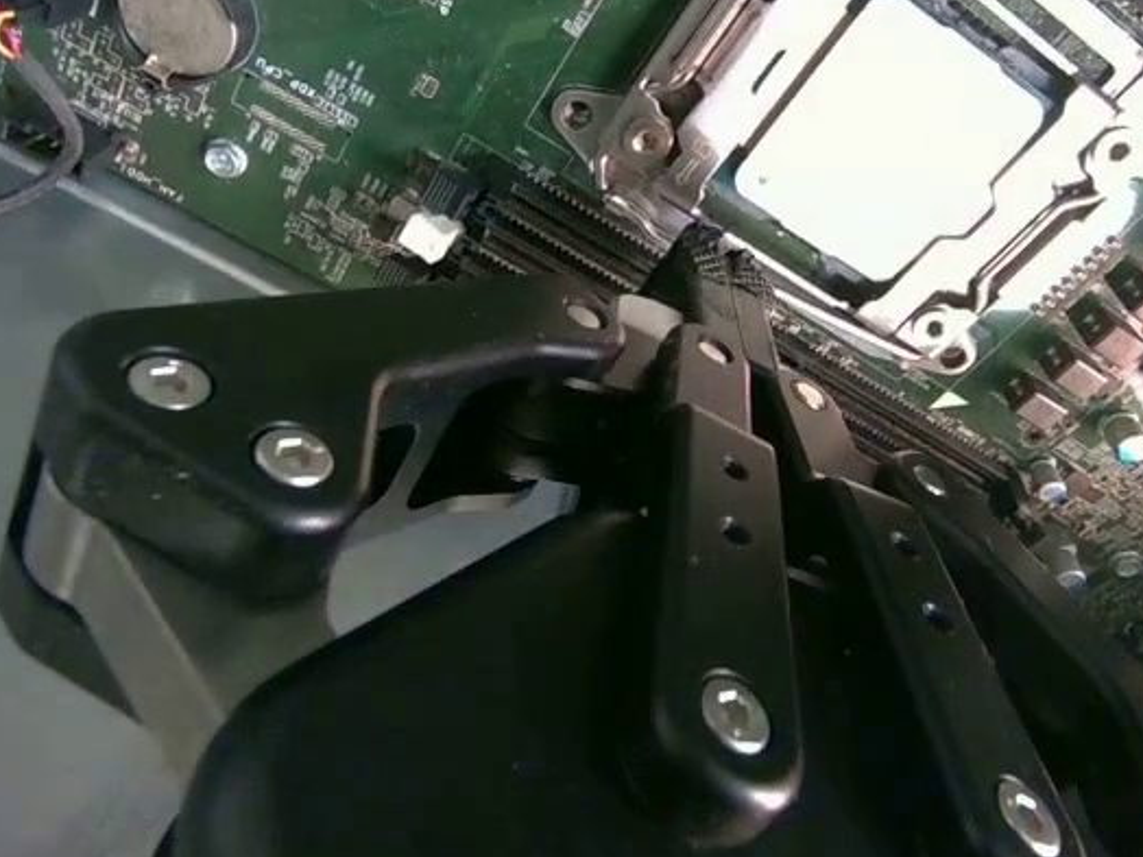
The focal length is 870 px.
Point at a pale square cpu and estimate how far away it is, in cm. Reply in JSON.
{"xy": [912, 123], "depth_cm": 14.8}
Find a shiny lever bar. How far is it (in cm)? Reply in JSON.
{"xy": [705, 27], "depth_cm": 14.2}
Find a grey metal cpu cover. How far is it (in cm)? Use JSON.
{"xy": [1087, 169], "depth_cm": 15.4}
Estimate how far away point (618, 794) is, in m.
0.06
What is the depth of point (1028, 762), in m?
0.07
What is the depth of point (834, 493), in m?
0.10
